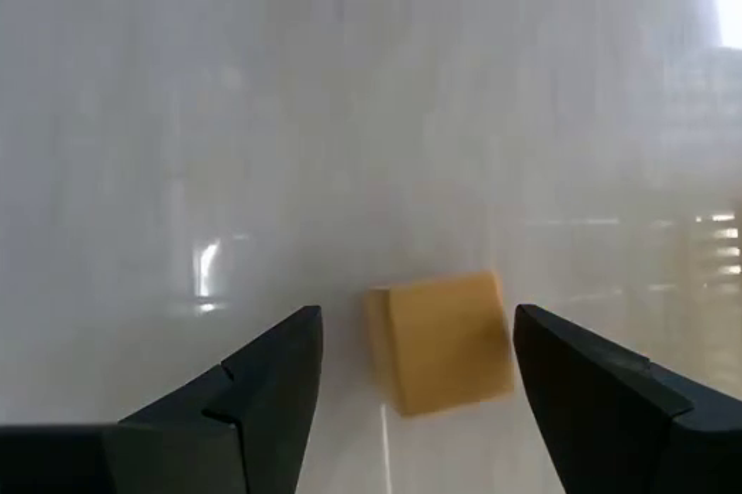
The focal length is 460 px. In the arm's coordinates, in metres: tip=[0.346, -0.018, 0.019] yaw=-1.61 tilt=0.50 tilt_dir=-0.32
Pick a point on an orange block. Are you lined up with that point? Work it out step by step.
Orange block: pixel (442, 340)
Going straight down, the gripper lands at: (430, 329)
Gap right in the picture ≈ -0.001 m
Gap up in the picture ≈ -0.002 m
Picture right, in the arm's axes = (cos(yaw), sin(yaw)) = (cos(-1.61), sin(-1.61)) = (-0.039, -0.999)
Picture up, in the arm's axes = (-sin(yaw), cos(yaw)) = (0.999, -0.039)
Move = gap right × picture right + gap up × picture up = -0.001 × (-0.039, -0.999) + (-0.002) × (0.999, -0.039) = (-0.002, 0.001) m
Target = tip + move = (0.346, -0.018) + (-0.002, 0.001) = (0.344, -0.017) m
Distance to move = √((-0.002)² + 0.001²) = 0.002 m
Lined up (within 0.02 m)? 0.002 < 0.02, so yes
